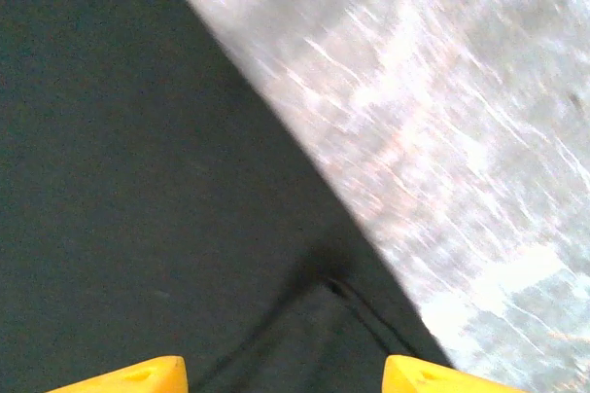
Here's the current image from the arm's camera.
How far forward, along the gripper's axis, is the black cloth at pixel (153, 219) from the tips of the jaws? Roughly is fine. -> ~11 centimetres
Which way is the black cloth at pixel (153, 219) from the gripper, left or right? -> Left
